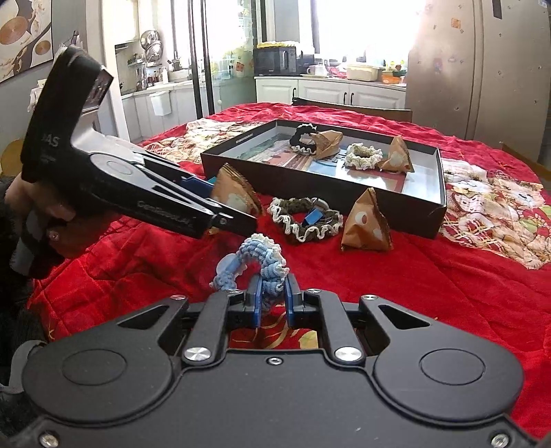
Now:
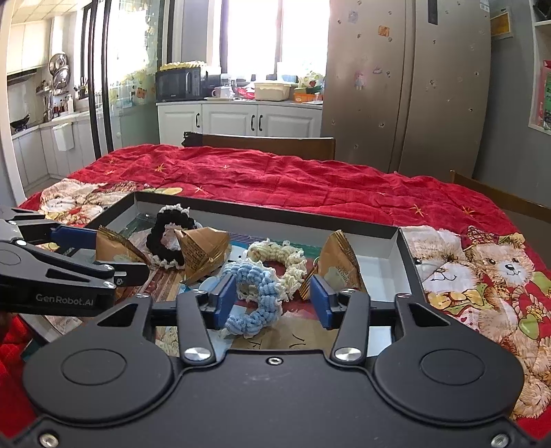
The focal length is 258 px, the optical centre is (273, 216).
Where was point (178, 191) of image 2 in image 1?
hidden
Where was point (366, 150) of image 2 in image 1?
[443, 130]
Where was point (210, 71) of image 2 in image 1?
[305, 51]
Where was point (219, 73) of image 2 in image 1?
[312, 53]
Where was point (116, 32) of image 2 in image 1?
[213, 13]
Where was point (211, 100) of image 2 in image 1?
[306, 76]
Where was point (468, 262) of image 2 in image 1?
[488, 184]
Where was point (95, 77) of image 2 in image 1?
[197, 51]
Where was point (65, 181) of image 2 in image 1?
[204, 119]
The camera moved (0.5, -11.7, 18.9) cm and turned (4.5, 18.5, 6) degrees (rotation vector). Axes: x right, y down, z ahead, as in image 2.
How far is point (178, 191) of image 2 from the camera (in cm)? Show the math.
In image 1: hidden, so can't triangulate
Depth by eye ≈ 38.8 cm
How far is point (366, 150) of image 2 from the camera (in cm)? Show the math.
In image 1: (443, 130)
Lens distortion: too large to triangulate
Depth by eye ≈ 124.2 cm
